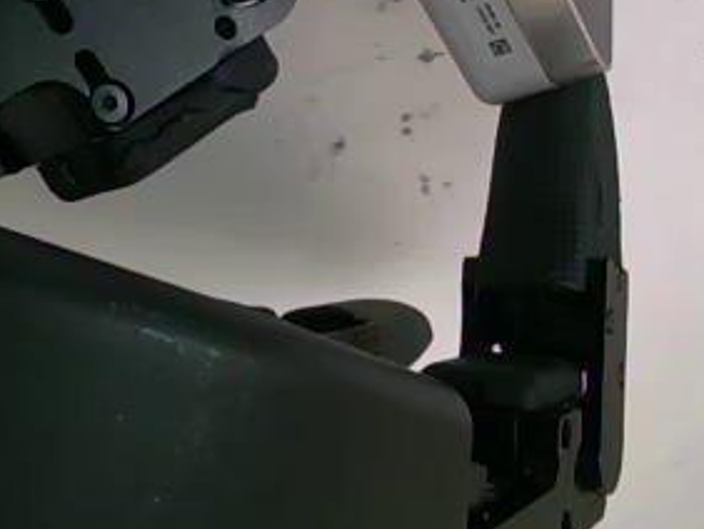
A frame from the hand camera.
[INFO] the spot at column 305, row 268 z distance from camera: 26.1 centimetres
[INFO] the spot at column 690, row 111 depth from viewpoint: 28.4 centimetres
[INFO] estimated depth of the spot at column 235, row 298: 25.8 centimetres
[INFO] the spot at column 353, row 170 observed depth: 24.4 centimetres
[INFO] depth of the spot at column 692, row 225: 32.7 centimetres
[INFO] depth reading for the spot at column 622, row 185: 29.5 centimetres
